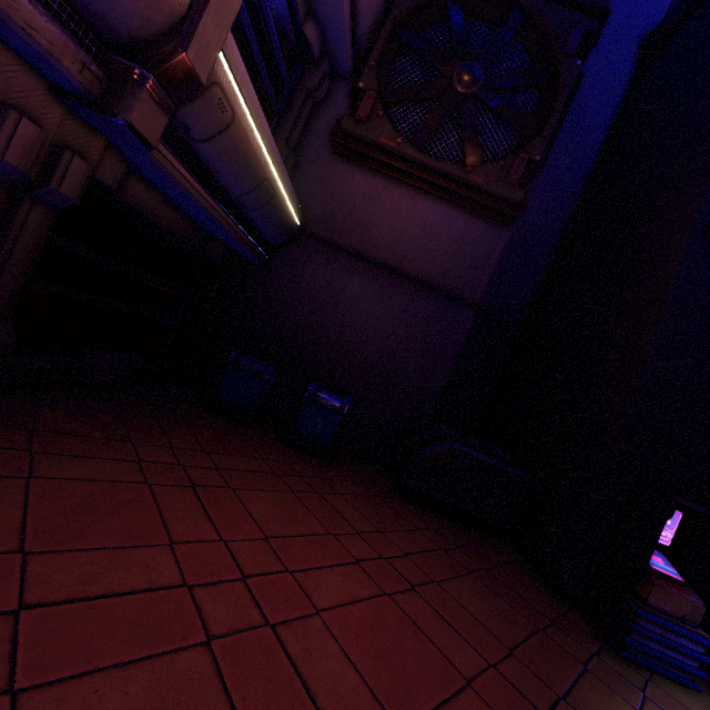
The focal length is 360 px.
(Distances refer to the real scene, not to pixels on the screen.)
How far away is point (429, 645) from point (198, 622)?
6.15 feet

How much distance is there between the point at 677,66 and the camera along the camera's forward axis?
8.16 m

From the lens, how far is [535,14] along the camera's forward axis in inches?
282

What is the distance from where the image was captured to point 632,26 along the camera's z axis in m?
9.16

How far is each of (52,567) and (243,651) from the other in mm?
1262

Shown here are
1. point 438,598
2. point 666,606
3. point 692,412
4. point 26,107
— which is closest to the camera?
point 26,107

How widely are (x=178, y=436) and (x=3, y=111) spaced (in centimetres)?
360

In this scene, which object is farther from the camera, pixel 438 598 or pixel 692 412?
pixel 692 412

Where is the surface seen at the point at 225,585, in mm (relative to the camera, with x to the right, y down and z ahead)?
(-944, 1682, 2594)

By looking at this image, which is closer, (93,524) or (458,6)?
(93,524)

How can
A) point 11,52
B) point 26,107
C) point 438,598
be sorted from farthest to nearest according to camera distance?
point 438,598
point 26,107
point 11,52

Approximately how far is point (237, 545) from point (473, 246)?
728 centimetres

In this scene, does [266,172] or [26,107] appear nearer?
[26,107]

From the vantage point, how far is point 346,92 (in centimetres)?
807

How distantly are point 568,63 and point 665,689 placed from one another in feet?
32.5

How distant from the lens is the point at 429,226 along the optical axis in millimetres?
7941

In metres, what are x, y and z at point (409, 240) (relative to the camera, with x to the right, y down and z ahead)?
(1.23, -2.57, 7.95)

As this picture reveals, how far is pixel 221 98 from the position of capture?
3820mm

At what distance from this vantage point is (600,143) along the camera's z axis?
9977 mm

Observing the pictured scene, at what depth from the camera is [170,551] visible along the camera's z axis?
2.68m

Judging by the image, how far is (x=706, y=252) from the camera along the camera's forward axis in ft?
18.0

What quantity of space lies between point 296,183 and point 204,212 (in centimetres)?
358

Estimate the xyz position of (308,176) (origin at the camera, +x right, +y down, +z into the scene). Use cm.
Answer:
(-104, -403, 804)
